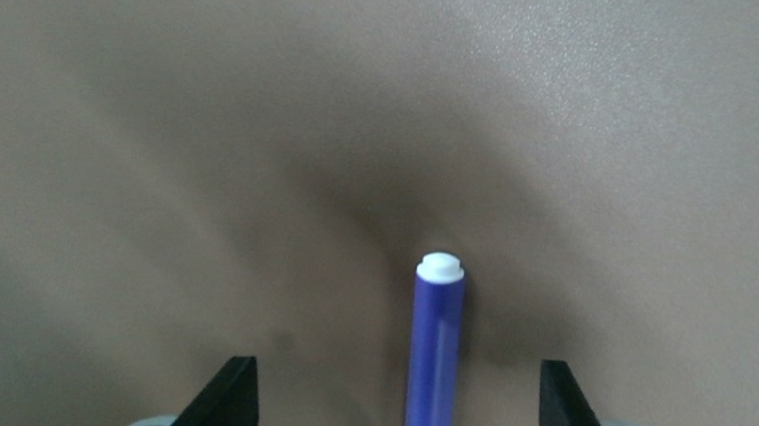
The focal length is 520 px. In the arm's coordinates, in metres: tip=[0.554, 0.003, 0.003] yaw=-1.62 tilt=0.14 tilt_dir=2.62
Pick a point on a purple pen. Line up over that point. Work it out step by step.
Purple pen: pixel (436, 374)
Spot straight below the gripper: (403, 354)
Error right in the image ≈ 0.012 m
Error up in the image ≈ 0.001 m
Image right, in the arm's axes = (cos(yaw), sin(yaw)) = (cos(-1.62), sin(-1.62)) = (-0.049, -0.999)
Image up, in the arm's axes = (-sin(yaw), cos(yaw)) = (0.999, -0.049)
Move = error right × image right + error up × image up = 0.012 × (-0.049, -0.999) + 0.001 × (0.999, -0.049) = (0.000, -0.012) m
New position = tip + move = (0.554, 0.003) + (0.000, -0.012) = (0.554, -0.009) m
Distance to move = √(0.000² + (-0.012)²) = 0.012 m
Lined up before the move (within 0.02 m)? 0.012 < 0.02, so yes
